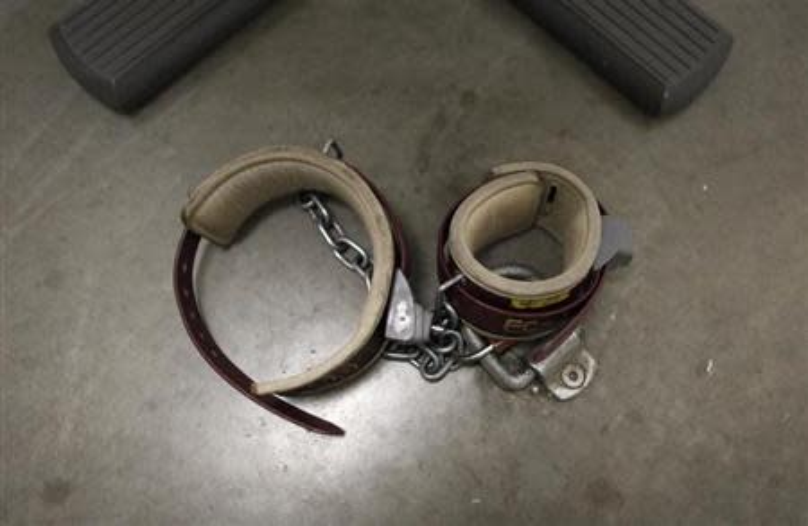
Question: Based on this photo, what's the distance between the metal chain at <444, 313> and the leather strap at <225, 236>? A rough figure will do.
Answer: ~13 cm.

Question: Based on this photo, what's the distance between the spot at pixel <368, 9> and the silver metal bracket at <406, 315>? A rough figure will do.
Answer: ~21 cm.

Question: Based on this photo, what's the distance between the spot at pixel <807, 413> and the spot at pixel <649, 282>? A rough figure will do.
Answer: ~11 cm.

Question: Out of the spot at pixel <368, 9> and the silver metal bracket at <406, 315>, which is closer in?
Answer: The silver metal bracket at <406, 315>.

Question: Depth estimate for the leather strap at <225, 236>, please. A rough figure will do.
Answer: ~61 cm.

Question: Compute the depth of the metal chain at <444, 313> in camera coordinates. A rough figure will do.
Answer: ~58 cm.

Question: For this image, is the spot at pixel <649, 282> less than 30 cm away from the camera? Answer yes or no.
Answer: No.

